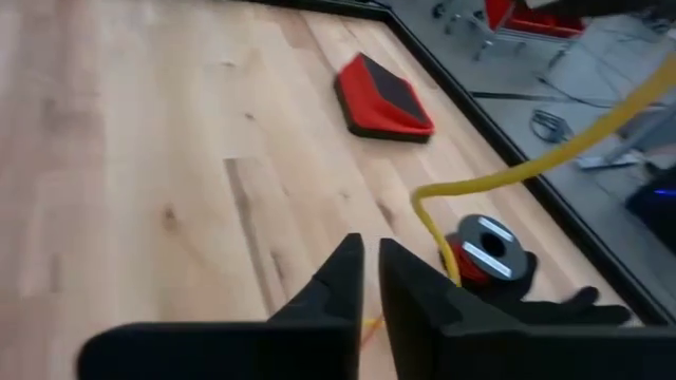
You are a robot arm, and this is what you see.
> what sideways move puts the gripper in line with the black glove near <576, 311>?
right 19.6 centimetres
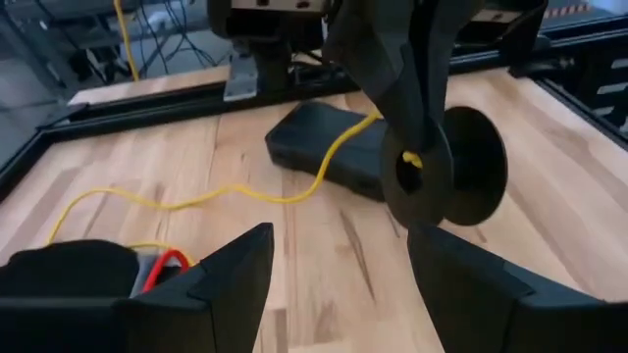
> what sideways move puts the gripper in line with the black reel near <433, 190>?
right 4.6 centimetres
